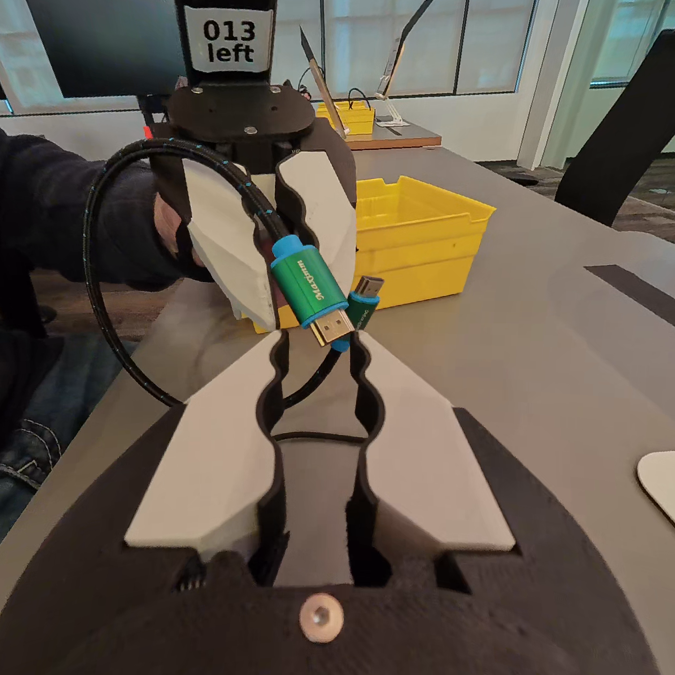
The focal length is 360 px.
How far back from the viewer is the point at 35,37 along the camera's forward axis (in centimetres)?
363.7

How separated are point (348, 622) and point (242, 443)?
1.71 inches

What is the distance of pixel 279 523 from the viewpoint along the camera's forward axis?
0.074 meters

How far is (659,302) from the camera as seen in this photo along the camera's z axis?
17.77 inches

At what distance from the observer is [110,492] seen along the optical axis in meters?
0.066

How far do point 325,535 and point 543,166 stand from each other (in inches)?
227.81

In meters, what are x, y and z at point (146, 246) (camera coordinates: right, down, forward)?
(-0.148, -0.068, 0.279)

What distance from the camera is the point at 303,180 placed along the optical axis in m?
0.173

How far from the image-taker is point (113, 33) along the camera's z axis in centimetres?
290.5

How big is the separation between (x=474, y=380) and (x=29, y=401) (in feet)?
1.262

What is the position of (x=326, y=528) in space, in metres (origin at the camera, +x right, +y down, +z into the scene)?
(-0.007, 0.118, 0.211)

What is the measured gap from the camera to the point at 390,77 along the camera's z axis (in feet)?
6.604

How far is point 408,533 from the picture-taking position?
0.064 metres

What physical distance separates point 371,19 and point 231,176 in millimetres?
5297

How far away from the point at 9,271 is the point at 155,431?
435mm

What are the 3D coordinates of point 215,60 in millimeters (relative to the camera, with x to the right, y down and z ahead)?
(-62, -136, 191)

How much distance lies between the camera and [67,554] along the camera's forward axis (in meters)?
0.055

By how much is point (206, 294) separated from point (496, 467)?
46.7cm
